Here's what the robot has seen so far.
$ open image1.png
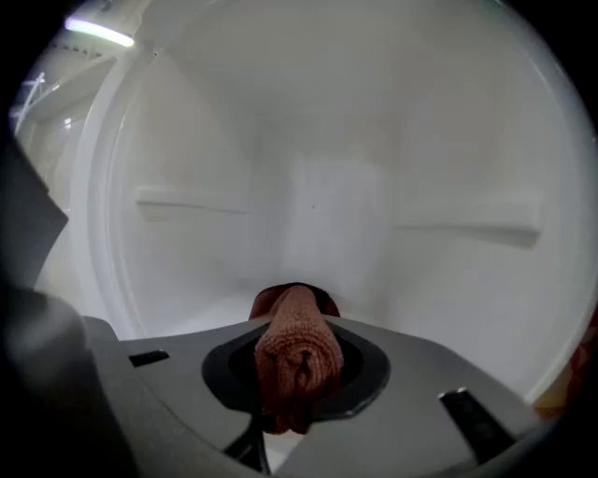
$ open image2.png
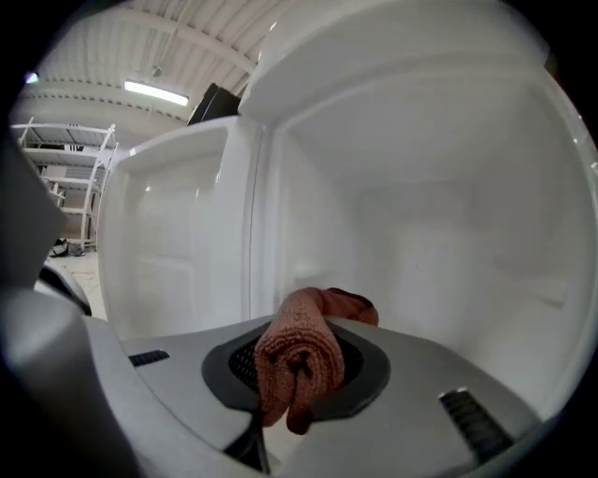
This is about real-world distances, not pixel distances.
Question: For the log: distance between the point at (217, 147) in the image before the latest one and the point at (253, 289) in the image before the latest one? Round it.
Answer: 8in.

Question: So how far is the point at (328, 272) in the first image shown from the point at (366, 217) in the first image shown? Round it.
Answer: 3in.

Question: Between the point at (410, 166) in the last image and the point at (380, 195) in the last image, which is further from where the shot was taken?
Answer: The point at (380, 195) in the last image.

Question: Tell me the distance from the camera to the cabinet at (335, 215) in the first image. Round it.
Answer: 7in.

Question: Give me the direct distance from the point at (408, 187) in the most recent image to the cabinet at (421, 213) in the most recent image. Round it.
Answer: 2in.

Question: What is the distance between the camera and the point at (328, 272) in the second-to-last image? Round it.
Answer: 7in.

